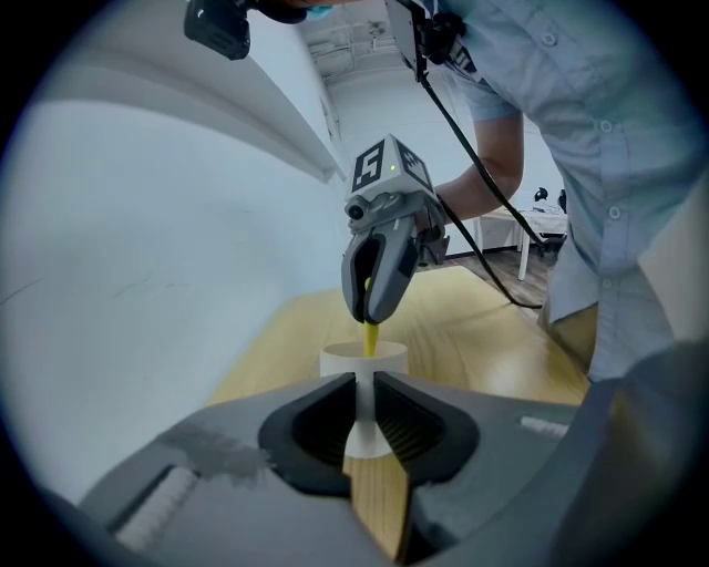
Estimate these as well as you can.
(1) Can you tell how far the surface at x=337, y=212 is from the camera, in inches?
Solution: 67.8
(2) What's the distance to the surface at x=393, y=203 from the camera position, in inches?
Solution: 5.9
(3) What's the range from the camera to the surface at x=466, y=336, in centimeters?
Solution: 24.3
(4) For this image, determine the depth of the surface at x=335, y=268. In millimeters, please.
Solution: 1360
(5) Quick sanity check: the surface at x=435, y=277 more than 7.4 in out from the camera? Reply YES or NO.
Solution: YES.
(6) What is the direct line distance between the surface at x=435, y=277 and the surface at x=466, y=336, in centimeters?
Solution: 25.2
